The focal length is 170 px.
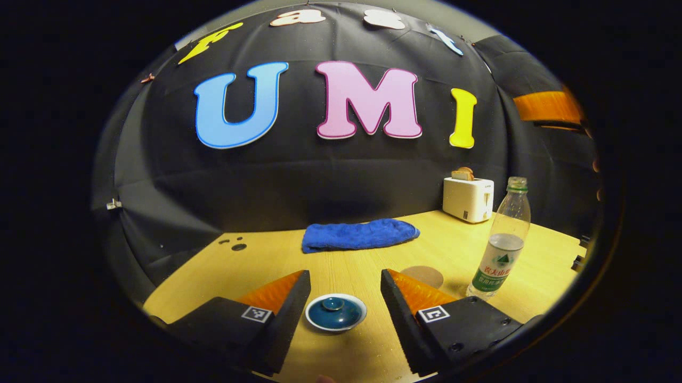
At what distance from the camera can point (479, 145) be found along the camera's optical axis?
50.6 cm

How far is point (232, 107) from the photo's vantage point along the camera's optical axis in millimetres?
344

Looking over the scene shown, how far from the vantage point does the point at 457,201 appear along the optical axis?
492 millimetres

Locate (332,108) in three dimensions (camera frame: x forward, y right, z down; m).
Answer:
(0.415, -0.023, -0.270)

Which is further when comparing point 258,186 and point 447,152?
point 447,152

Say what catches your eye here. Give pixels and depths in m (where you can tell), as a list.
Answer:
- lidded blue teacup (335, 312)
- water bottle (500, 242)
- wooden table (373, 256): 0.375 m
- round brown coaster (424, 275): 0.262 m
- blue towel (358, 234): 0.478 m

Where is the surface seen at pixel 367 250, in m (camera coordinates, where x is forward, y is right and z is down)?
(0.406, 0.069, 0.167)

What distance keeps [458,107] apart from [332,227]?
0.690 meters

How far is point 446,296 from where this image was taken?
79mm

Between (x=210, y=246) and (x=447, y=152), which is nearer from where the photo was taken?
(x=210, y=246)

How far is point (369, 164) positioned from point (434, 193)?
30.2 cm

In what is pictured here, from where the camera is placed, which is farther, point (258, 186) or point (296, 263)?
point (258, 186)

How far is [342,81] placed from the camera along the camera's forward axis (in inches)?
15.28

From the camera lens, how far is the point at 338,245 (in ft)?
1.359

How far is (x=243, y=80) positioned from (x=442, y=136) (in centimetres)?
68.3

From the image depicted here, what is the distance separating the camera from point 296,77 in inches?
14.36

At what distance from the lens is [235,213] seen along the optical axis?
495 millimetres

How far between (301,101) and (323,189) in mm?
300
